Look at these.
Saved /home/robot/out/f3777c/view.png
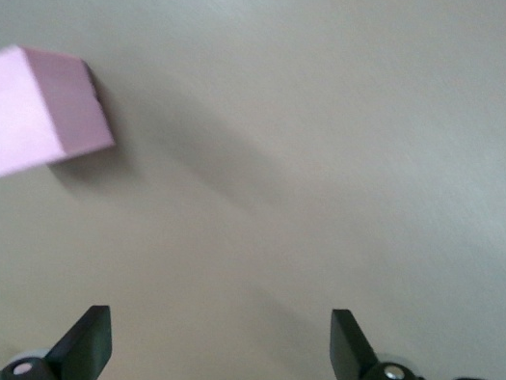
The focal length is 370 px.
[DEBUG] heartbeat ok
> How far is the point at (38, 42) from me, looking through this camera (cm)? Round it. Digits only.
25
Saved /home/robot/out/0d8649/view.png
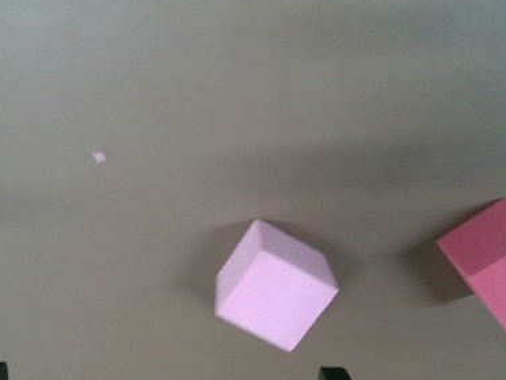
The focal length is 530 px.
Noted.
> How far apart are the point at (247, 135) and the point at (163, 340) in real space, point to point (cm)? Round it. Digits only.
19
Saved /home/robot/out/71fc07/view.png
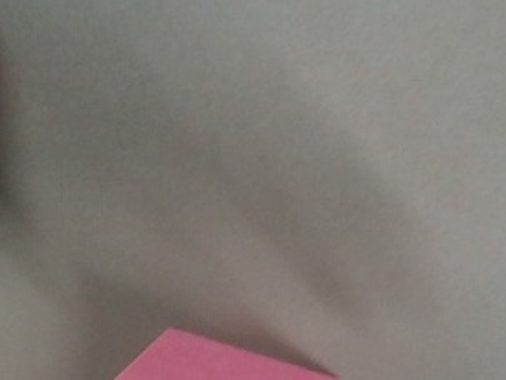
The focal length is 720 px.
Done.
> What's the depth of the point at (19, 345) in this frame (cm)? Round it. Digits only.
25
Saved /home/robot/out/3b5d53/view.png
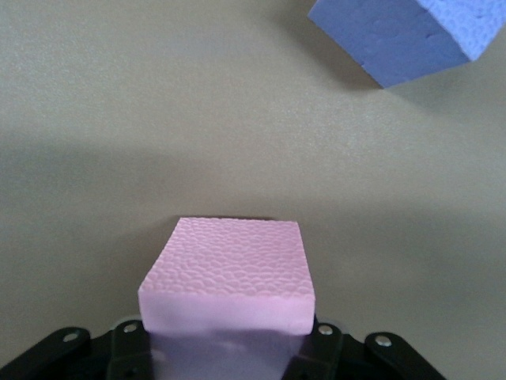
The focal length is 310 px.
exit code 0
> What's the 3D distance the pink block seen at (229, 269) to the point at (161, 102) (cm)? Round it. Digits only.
9
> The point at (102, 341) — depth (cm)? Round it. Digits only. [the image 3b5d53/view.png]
11
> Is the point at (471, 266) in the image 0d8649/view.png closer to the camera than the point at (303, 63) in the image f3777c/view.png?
No.
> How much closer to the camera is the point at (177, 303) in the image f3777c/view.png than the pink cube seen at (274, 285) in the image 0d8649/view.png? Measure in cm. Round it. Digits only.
7
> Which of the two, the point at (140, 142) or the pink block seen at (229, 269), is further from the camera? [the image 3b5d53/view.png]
point at (140, 142)
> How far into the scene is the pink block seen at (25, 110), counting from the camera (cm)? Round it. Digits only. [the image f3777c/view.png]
20
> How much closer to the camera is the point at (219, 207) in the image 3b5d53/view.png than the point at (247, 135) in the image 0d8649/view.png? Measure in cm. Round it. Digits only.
22
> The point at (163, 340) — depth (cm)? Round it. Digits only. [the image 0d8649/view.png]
44
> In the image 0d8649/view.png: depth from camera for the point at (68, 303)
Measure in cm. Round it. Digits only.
43
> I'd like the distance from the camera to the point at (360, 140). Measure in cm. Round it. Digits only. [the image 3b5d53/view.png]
17
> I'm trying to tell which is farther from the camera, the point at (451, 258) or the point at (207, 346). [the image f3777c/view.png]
point at (207, 346)
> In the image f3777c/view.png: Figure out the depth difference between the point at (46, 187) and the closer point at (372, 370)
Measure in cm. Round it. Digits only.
17
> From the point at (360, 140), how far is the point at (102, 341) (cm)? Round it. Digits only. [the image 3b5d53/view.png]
15
